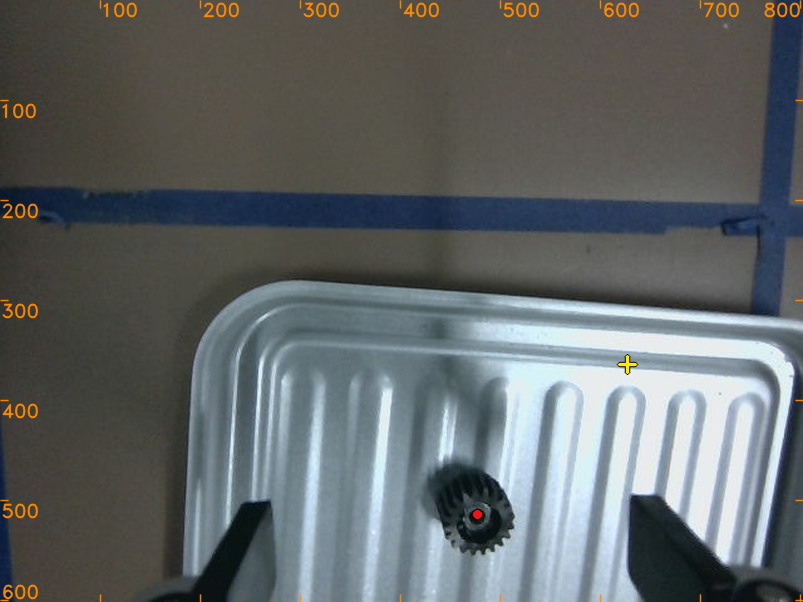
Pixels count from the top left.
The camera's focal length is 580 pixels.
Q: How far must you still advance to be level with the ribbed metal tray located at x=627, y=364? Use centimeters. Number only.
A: 2.3
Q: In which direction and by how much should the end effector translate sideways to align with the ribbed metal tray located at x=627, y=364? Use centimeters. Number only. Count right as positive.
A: +5.6
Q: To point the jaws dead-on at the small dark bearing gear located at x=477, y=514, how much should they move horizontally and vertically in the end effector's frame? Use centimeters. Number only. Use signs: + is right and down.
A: +1.0, +0.7
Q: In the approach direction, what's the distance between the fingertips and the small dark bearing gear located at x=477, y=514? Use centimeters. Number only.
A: 1.4
